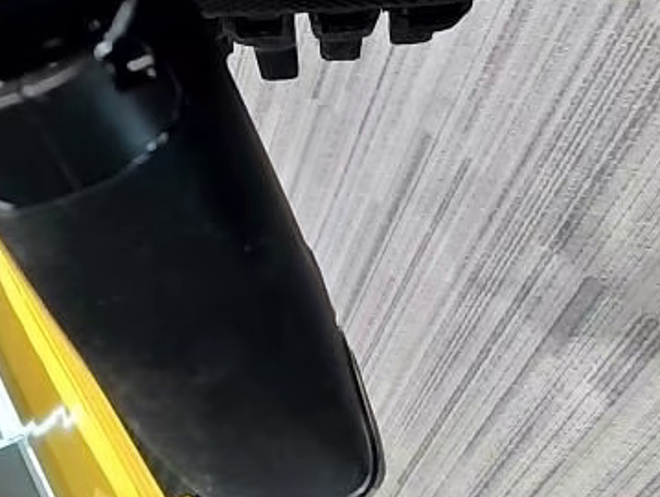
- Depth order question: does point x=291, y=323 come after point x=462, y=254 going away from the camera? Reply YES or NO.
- NO
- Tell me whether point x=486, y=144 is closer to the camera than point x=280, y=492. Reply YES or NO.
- NO
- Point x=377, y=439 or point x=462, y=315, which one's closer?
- Point x=377, y=439
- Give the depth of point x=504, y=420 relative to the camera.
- Approximately 76.8 cm
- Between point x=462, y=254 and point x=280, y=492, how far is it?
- Approximately 68.8 cm
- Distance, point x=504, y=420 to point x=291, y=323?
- Approximately 75.6 cm
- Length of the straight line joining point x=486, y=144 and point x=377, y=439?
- Approximately 64.5 cm
